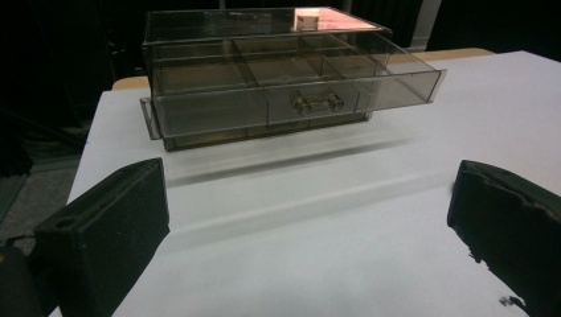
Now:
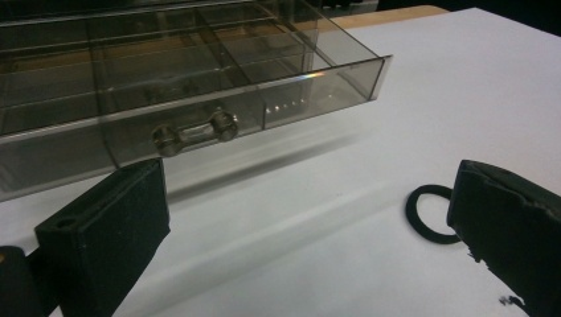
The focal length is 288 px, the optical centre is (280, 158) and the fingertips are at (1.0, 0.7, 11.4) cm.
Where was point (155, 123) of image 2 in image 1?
[294, 96]
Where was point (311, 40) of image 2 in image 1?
[381, 62]
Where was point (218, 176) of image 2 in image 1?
[306, 155]
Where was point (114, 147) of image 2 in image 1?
[270, 108]
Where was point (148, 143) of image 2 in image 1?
[288, 108]
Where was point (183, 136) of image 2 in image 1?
[311, 105]
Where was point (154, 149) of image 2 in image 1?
[294, 112]
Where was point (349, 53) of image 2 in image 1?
[412, 70]
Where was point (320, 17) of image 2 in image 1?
[391, 45]
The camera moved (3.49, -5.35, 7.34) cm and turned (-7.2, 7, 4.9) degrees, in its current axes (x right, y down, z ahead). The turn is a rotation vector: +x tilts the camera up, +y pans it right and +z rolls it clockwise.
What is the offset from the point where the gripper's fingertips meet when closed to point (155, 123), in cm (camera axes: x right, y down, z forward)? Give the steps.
Same point in image 1: (294, 96)
Lens distortion: small
Corrected for the turn = (294, 96) rotated by (7.2, -7, -4.9) degrees = (251, 57)
Parallax in x = 251 - 155 = 96 px
Pixels from centre = 251 - 280 = -29 px
Depth = (focal length × move right - pixels from centre × move ahead) / parallax = (288 × 3.49 - (-29) × 7.34) / 96 = (1005.12 - (-212.86)) / 96 = 1217.98 / 96 = 12.7 cm
Right of the camera = (x - centre x) × depth / focal length = (155 - 280) × 12.7 / 288 = -5.5 cm
Down from the camera = (y - centre y) × depth / focal length = (123 - 158) × 12.7 / 288 = -1.5 cm
Offset = (right, down, depth) - fingertips = (-5.5, -1.5, 12.7) - (1.0, 0.7, 11.4) = (-6.5, -2.2, 1.3) cm
Would closing now pinch that exact spot? no
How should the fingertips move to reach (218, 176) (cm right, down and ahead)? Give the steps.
Same point in image 1: (306, 155)
Lens distortion: small
Corrected for the turn = (306, 155) rotated by (7.2, -7, -4.9) degrees = (269, 118)
Parallax in y = 118 - 176 = -58 px
Pixels from centre = 118 - 158 = -40 px
Depth = (focal length × move down - pixels from centre × move ahead) / parallax = (288 × (-5.35) - (-40) × 7.34) / (-58) = (-1540.8 - (-293.6)) / (-58) = -1247.2 / (-58) = 21.5 cm
Right of the camera = (x - centre x) × depth / focal length = (218 - 280) × 21.5 / 288 = -4.6 cm
Down from the camera = (y - centre y) × depth / focal length = (176 - 158) × 21.5 / 288 = 1.3 cm
Offset = (right, down, depth) - fingertips = (-4.6, 1.3, 21.5) - (1.0, 0.7, 11.4) = (-5.6, 0.6, 10.1) cm
Would closing now pinch that exact spot? no
